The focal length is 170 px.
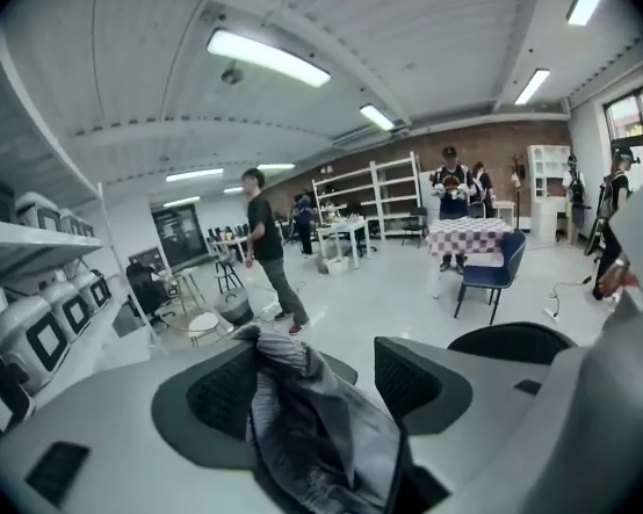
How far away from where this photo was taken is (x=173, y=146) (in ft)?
6.963

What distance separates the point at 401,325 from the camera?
1.686 m

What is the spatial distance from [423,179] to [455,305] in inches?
112.99

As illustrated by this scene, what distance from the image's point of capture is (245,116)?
7.104ft

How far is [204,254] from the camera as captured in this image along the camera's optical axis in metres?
5.253

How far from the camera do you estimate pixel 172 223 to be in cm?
442.0

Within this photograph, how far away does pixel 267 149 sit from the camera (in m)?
3.603

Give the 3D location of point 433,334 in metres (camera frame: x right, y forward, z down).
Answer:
(1.074, 1.440, 0.749)

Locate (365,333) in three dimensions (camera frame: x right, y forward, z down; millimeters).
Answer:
(452, 1709, 797)

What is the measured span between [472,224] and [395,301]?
1.251 meters

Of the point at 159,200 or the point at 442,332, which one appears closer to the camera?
the point at 442,332

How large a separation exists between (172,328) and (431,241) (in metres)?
3.897

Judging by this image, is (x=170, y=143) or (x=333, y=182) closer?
(x=170, y=143)

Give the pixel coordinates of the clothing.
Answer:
(322,440)

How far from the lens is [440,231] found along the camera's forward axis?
4.790ft

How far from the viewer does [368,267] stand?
10.530 ft

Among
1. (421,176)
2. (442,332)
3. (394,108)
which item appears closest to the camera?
(442,332)

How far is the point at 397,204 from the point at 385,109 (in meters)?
2.263
